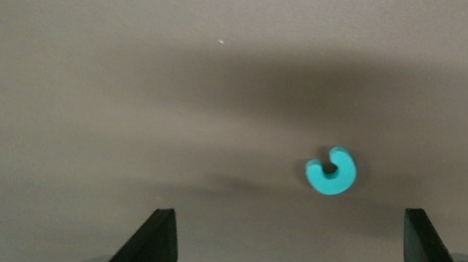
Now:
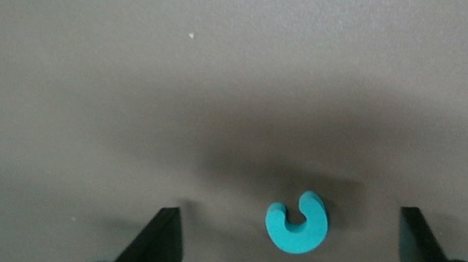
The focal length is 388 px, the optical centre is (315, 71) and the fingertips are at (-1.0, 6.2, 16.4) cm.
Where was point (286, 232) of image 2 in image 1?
[323, 179]
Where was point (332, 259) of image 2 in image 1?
[363, 193]
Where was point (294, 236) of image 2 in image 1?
[330, 182]
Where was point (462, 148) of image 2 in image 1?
[452, 92]
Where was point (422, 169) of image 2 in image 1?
[423, 114]
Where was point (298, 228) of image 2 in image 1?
[332, 175]
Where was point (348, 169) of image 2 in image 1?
[365, 123]
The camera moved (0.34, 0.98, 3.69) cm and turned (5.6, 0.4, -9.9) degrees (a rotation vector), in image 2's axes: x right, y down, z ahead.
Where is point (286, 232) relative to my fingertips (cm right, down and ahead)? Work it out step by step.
In image 1: (323, 179)
Lens distortion: small
With the camera's turn undone = (323, 179) rotated by (-5.6, -0.4, 9.9) degrees = (298, 220)
Disparity in x = 298 - 286 = 12 px
Pixels from centre = 298 - 315 = -17 px
Depth = (focal length * move right - pixels from centre * move ahead) / disparity = (388 * 0.34 - (-17) * 3.69) / 12 = (131.92 - (-62.73)) / 12 = 194.65 / 12 = 16.2 cm
Right of the camera = (x - centre x) * depth / focal length = (286 - 315) * 16.2 / 388 = -1.2 cm
Down from the camera = (y - centre y) * depth / focal length = (232 - 71) * 16.2 / 388 = 6.7 cm
From the fingertips = (right, down, depth) - fingertips = (-1.2, 6.7, 16.2) - (-1.0, 6.2, 16.4) = (-0.2, 0.5, -0.2) cm
Between the fingers? yes
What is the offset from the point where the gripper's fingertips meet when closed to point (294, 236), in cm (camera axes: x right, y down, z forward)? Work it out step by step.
In image 1: (330, 182)
Lens distortion: small, but the point shifts too little to triangulate reliably
Estimated depth ~ 15.3 cm
Right of the camera = (x - centre x) * depth / focal length = (294 - 315) * 15.3 / 388 = -0.8 cm
Down from the camera = (y - centre y) * depth / focal length = (236 - 71) * 15.3 / 388 = 6.5 cm
From the fingertips = (right, down, depth) - fingertips = (-0.8, 6.5, 15.3) - (-1.0, 6.2, 16.4) = (0.2, 0.3, -1.1) cm
Between the fingers? yes
